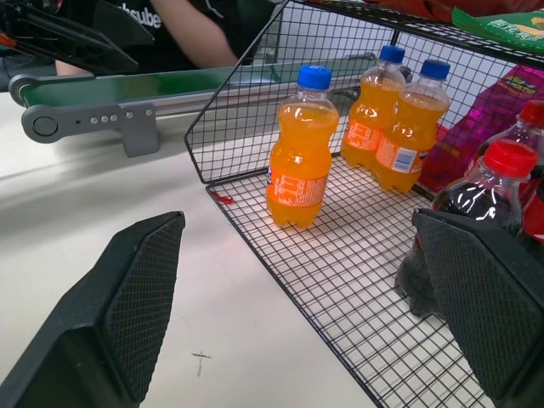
Question: is the bottle at (300, 153) closer than 0.13 m to the camera
Answer: no

Question: what's the real distance the bottle at (300, 153) to the point at (50, 193)
Answer: Roughly 0.294 m.

Question: Estimate the true distance between the point at (251, 169) and the point at (100, 275).
Answer: About 0.393 m.

Question: What's the depth of the point at (497, 290) in this frame?
Answer: Approximately 0.067 m.

Question: The point at (164, 138) — depth?
Answer: Depth: 0.492 m.

Question: Which is nearer to us in this shot, the point at (100, 275) or the point at (50, 193)?
Answer: Going with the point at (100, 275).

Question: What's the straight distance from the point at (164, 138) over to the point at (426, 226)?
Answer: Looks like 0.455 m.

